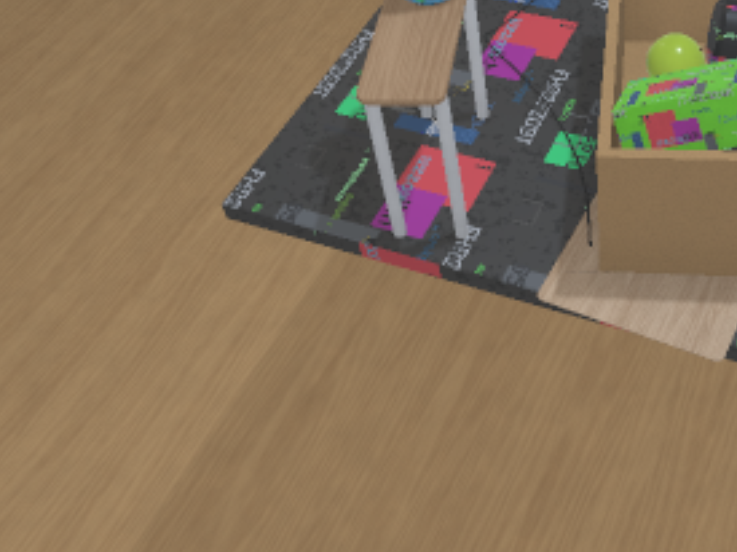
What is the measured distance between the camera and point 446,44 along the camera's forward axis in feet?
3.448

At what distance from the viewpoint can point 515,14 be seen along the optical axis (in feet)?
4.632

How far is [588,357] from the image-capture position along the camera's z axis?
2.056 meters

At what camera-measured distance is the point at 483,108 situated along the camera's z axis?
4.204 ft

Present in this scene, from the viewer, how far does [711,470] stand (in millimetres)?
1860

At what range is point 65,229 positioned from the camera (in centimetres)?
253.7

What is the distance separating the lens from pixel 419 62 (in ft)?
3.408

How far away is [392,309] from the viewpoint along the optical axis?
221.9 centimetres
